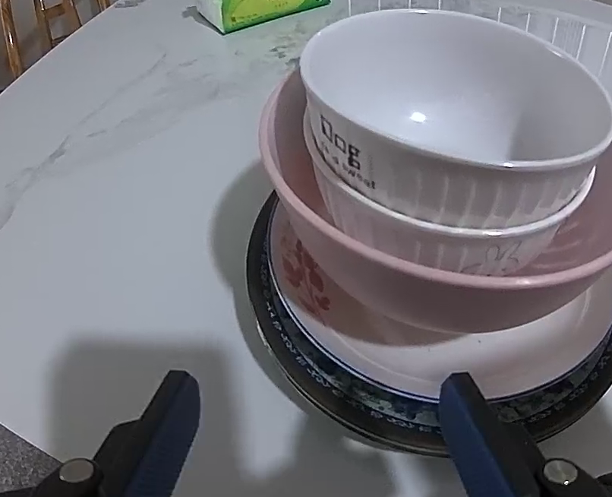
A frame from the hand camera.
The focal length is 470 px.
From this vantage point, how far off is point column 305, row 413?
20.0 centimetres
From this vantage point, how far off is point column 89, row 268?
26.6 centimetres
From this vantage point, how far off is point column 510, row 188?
11.9 centimetres
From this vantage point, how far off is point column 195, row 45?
45.3 centimetres
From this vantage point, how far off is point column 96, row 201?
30.6 centimetres
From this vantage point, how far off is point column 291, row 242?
21.5 centimetres
